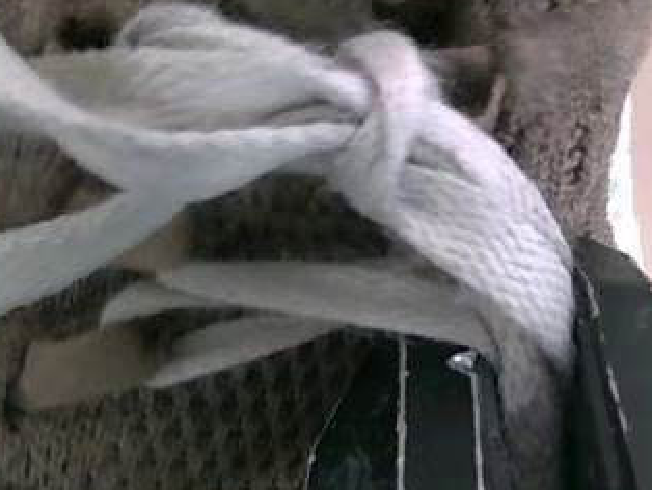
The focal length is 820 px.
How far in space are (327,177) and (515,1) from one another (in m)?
0.028

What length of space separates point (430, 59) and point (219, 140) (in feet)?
0.085

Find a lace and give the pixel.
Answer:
(192, 86)

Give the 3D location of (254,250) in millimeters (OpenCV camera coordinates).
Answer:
(-7, 0, 83)

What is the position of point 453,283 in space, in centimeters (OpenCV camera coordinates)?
(1.1, 0.3, 7.3)

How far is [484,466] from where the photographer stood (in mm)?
63

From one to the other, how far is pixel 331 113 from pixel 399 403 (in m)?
0.025

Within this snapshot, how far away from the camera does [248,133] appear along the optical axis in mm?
68

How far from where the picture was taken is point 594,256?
79mm

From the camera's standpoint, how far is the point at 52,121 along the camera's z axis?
0.069 metres

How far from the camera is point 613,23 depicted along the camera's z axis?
82 mm

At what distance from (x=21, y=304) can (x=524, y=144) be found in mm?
51

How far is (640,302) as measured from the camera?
0.238 ft

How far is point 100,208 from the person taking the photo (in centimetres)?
7.5

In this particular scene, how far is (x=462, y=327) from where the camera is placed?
0.072m
